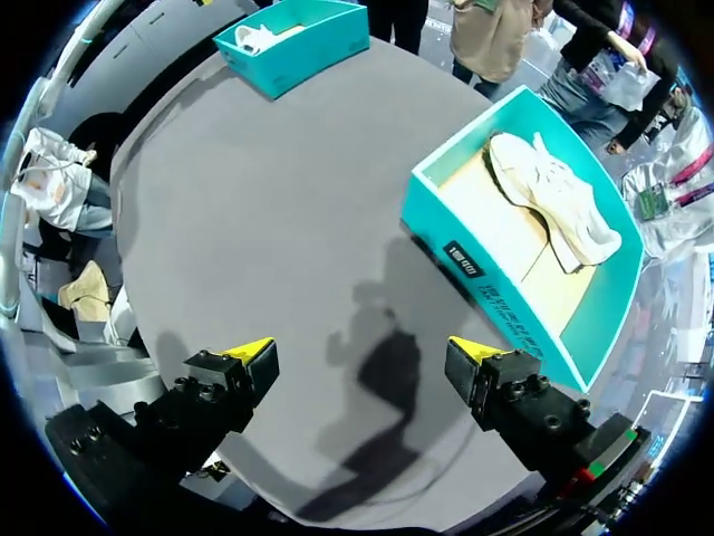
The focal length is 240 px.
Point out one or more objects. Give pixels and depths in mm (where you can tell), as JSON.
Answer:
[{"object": "bare table", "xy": [279, 201], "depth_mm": 383}, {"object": "beige shoe", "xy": [552, 195], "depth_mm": 258}, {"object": "white shoe", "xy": [266, 34]}]

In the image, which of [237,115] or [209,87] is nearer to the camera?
[237,115]

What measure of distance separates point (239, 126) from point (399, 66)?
40.5 cm

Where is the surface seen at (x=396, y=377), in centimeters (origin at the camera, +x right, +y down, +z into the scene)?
(5.1, 18.0, 32.0)

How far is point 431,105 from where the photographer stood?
399mm

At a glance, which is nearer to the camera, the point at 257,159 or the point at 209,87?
the point at 257,159

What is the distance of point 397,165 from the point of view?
1.240 feet

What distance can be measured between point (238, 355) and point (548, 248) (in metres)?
0.457

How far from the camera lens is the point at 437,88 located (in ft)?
1.336

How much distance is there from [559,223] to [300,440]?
56.5 centimetres

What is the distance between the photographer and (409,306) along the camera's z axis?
1.107ft

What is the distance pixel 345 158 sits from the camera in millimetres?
388

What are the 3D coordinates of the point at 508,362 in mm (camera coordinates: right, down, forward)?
(54, 39, 69)

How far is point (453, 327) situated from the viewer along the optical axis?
0.326 metres

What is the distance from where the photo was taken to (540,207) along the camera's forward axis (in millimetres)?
299

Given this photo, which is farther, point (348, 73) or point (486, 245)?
point (348, 73)

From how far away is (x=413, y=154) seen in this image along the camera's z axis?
1.247ft

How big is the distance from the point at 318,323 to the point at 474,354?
0.286 meters
